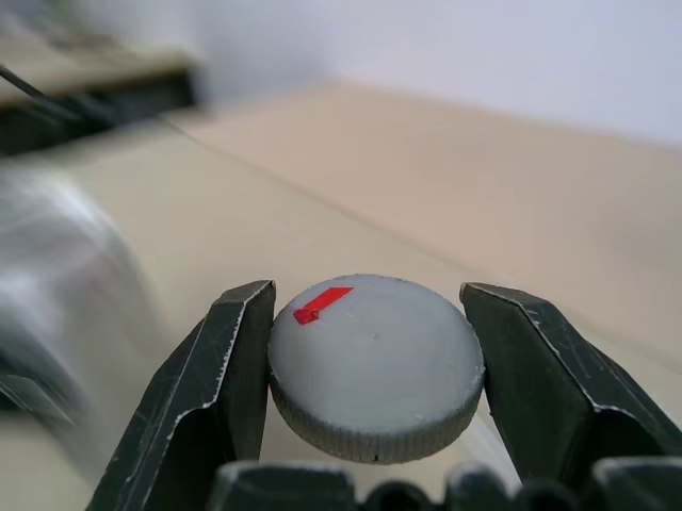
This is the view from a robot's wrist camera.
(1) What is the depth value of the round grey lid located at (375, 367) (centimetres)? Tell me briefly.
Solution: The round grey lid located at (375, 367) lies at roughly 8.2 centimetres from the camera.
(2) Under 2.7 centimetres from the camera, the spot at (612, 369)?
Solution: No.
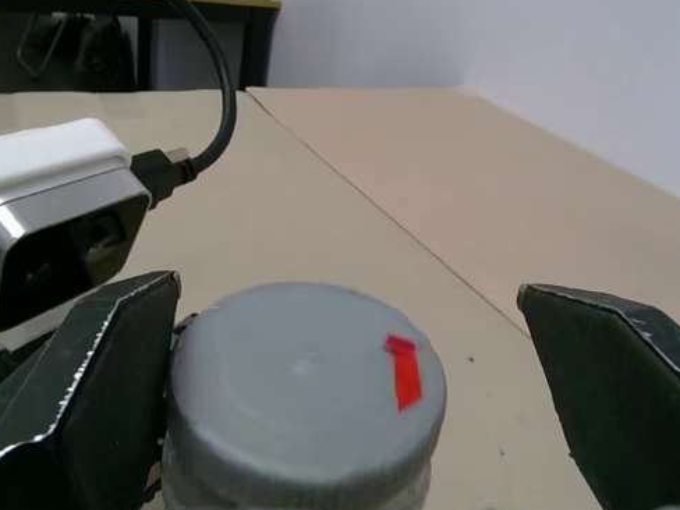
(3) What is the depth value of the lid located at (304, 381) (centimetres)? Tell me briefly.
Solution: The lid located at (304, 381) lies at roughly 8.2 centimetres from the camera.
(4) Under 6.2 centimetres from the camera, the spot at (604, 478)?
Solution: No.
